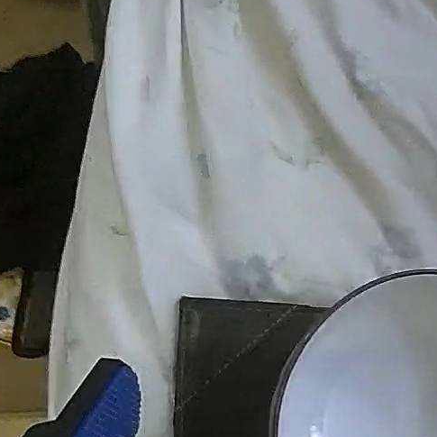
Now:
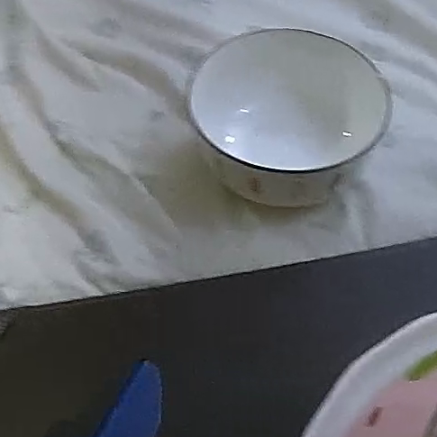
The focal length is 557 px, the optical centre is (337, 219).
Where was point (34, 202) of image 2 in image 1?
[319, 157]
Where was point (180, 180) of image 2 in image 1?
out of view
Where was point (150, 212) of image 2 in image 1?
out of view
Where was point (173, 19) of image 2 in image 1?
out of view
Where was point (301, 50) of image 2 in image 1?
out of view
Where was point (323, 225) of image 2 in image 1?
out of view
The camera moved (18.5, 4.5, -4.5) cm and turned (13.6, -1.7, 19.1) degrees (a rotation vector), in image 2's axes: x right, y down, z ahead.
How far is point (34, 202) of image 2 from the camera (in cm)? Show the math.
Match in image 1: (319, 157)
Lens distortion: too large to triangulate
Estimated depth ≈ 30.1 cm
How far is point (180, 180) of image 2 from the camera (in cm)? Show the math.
Match in image 1: out of view, so can't triangulate
Estimated depth ≈ 32.4 cm
